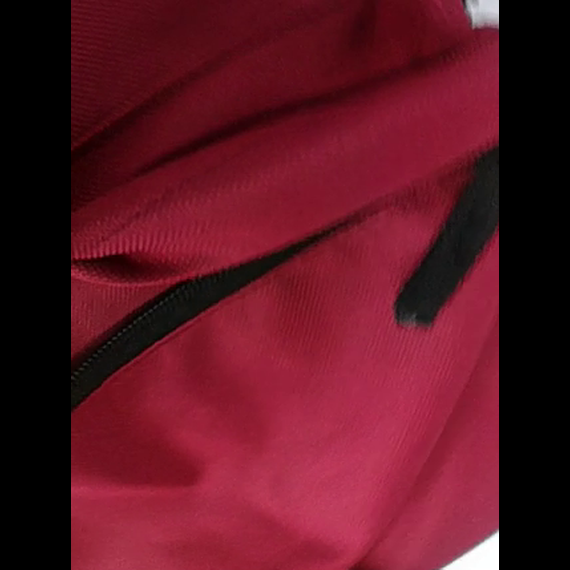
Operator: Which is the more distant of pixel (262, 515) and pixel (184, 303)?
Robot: Pixel (262, 515)
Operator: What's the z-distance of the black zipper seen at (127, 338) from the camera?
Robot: 0.097m
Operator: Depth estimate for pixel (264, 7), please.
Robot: 0.075m
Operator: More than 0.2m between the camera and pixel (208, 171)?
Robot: No
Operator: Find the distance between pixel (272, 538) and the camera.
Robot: 0.134m
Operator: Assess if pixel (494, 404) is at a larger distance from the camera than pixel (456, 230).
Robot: Yes
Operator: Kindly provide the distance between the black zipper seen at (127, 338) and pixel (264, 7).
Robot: 0.076m
